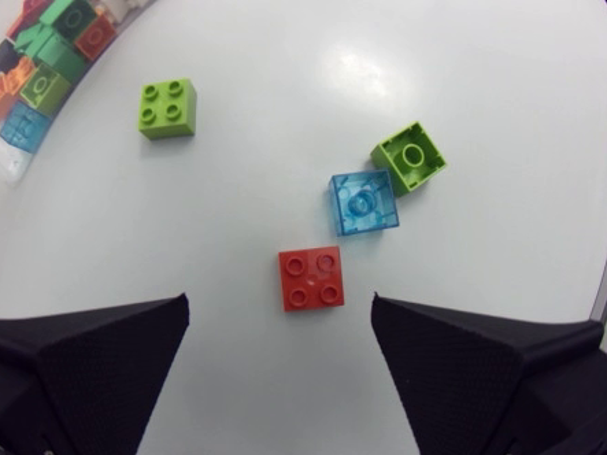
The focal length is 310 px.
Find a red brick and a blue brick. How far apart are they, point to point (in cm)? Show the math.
Red brick: pixel (313, 278), depth ≈ 15.7 cm
Blue brick: pixel (363, 204), depth ≈ 16.1 cm
Offset in the image plane ≈ 4.7 cm
Depth offset = 16.1 - 15.7 = 0.4 cm
Straight-line distance = √(offset in the image plane² + depth offset²) = √(4.7² + 0.4²) = 4.7 cm
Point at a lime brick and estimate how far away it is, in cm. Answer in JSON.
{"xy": [170, 107], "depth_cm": 16.5}
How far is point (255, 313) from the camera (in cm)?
17.4
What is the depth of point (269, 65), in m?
0.188
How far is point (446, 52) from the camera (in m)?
0.187
